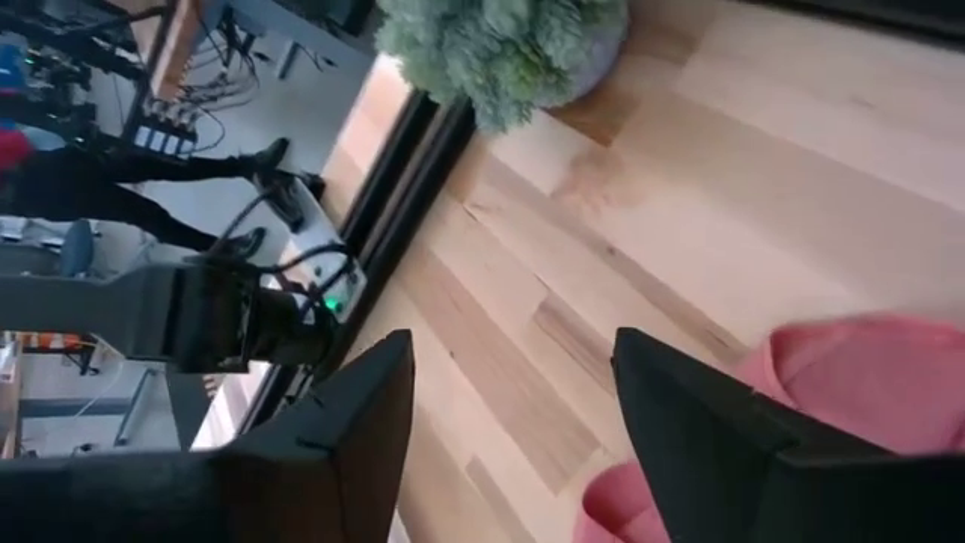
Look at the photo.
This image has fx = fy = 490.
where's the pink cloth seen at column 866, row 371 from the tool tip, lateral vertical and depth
13.6 centimetres right, 4.4 centimetres down and 6.4 centimetres forward.
